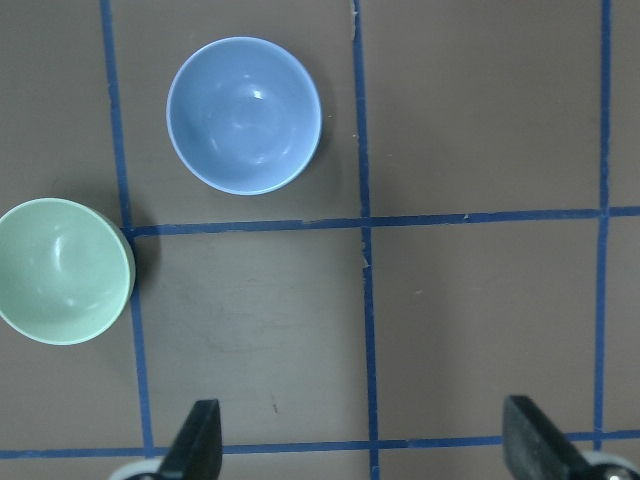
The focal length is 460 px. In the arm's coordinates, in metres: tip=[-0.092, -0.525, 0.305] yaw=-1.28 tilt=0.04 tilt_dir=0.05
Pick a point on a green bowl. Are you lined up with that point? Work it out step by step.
Green bowl: at (67, 267)
Going straight down, the gripper lands at: (334, 273)
Offset right in the picture ≈ -0.270 m
Offset up in the picture ≈ 0.013 m
Picture right, in the arm's axes = (cos(yaw), sin(yaw)) = (cos(-1.28), sin(-1.28)) = (0.287, -0.958)
Picture up, in the arm's axes = (-sin(yaw), cos(yaw)) = (0.958, 0.287)
Move = offset right · picture right + offset up · picture up = -0.270 · (0.287, -0.958) + 0.013 · (0.958, 0.287) = (-0.065, 0.262) m
Goal = tip + move = (-0.092, -0.525) + (-0.065, 0.262) = (-0.157, -0.263) m
Length of the move = √((-0.065)² + 0.262²) = 0.270 m
Lined up (within 0.02 m)? 0.270 ≥ 0.02, so no
